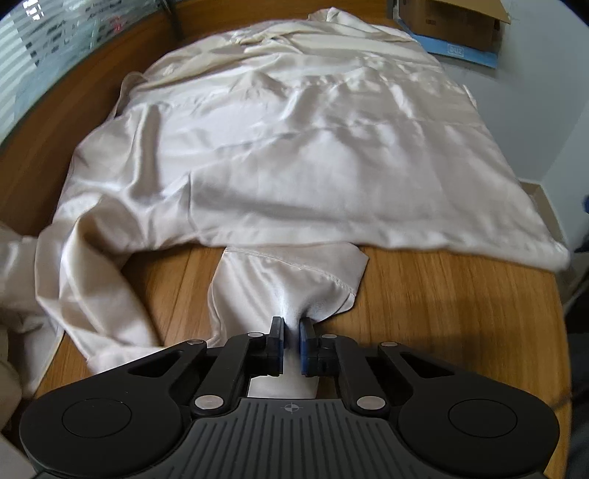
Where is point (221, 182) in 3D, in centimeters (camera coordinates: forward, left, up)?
(19.7, 5.4, 5.1)

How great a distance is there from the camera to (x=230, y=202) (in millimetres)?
188

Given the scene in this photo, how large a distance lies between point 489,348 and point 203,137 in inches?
11.07

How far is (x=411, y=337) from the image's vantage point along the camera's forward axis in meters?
0.137

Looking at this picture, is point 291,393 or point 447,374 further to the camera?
point 291,393

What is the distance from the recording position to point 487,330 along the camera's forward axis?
13.1cm

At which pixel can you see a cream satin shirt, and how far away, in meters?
(294, 147), 0.208 meters

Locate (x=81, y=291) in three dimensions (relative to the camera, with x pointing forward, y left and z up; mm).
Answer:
(132, 132, -25)

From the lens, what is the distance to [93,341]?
0.130 metres

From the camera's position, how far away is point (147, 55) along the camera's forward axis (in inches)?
15.98

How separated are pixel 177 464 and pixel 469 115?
329mm

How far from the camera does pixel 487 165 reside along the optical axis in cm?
17.9

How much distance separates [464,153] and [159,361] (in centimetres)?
24.9

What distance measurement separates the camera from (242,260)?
6.01 inches

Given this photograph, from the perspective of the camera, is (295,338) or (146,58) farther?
(146,58)

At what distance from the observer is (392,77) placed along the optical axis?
26.3 cm

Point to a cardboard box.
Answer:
(452, 22)

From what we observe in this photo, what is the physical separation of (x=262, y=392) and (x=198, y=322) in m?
0.063

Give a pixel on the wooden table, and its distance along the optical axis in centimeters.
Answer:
[441, 294], 14.7 centimeters

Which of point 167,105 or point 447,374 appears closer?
point 447,374
